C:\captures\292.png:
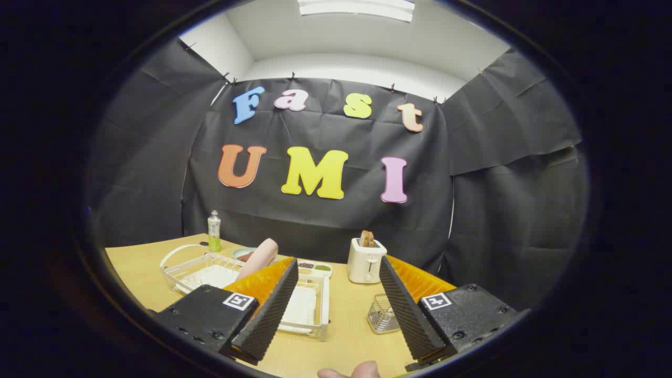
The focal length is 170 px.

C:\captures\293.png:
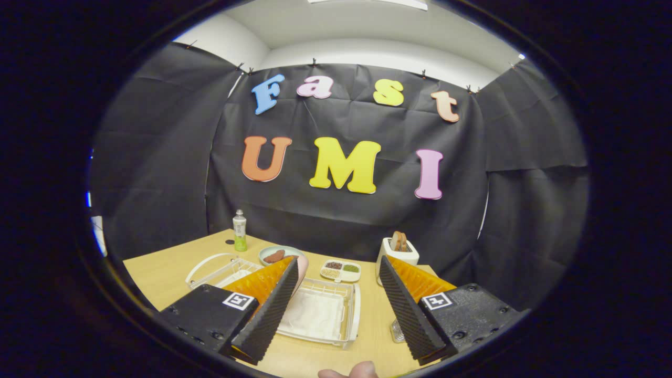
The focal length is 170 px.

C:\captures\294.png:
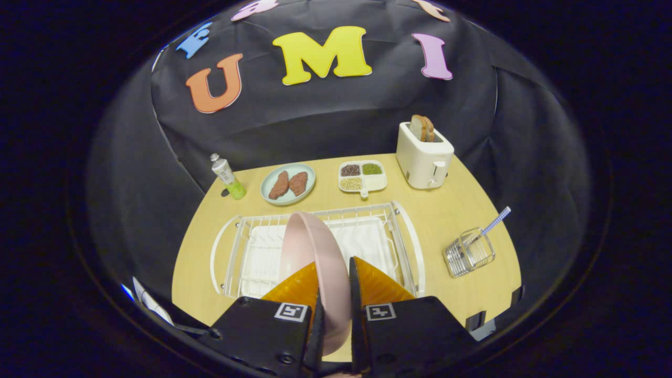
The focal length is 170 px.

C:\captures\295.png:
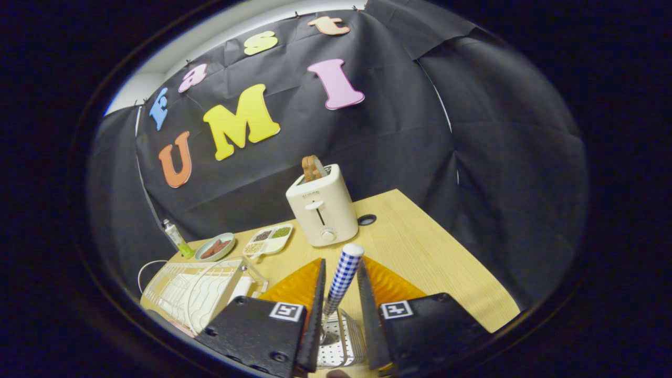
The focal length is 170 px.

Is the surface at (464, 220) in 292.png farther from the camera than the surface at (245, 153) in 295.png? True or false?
true
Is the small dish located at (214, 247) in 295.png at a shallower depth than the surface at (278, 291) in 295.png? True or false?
false
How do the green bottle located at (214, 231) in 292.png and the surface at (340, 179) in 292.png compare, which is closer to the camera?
the green bottle located at (214, 231) in 292.png
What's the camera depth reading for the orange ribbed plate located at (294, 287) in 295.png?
8.9 centimeters
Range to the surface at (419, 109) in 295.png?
57.2 centimeters
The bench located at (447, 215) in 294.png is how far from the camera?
41.9 centimeters
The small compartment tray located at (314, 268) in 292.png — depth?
63.6 centimeters
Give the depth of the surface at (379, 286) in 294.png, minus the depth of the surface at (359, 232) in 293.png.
-76.7 centimeters
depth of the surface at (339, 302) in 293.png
39.7 centimeters
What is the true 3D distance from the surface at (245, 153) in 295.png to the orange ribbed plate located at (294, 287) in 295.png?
69.2 centimeters
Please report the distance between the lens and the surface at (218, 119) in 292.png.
85.4 centimeters
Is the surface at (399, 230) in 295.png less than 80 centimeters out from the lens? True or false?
true
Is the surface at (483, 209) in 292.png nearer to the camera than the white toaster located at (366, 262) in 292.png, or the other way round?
the white toaster located at (366, 262) in 292.png
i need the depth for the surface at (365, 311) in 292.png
34.2 centimeters
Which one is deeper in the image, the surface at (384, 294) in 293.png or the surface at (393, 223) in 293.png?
the surface at (393, 223) in 293.png
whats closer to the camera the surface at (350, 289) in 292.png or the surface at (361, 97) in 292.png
the surface at (350, 289) in 292.png
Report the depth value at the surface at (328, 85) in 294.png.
51.9 centimeters
